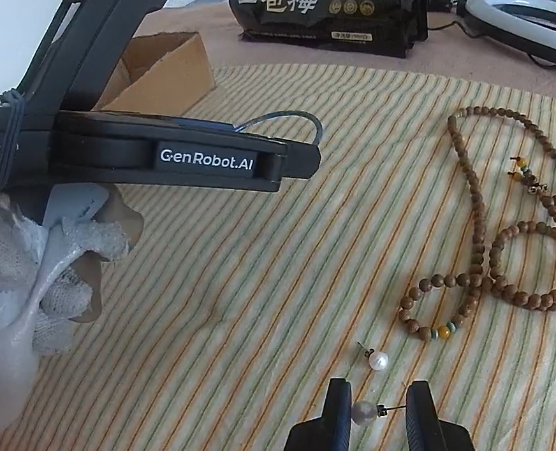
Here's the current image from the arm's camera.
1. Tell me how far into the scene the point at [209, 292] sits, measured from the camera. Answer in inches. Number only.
8.5
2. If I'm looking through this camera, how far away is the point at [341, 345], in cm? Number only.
17.8
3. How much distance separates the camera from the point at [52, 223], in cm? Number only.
11.6
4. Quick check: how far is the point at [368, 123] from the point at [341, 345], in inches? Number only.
6.8
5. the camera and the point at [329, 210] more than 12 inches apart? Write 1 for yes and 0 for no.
0
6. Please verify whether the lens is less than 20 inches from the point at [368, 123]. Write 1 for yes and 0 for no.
1
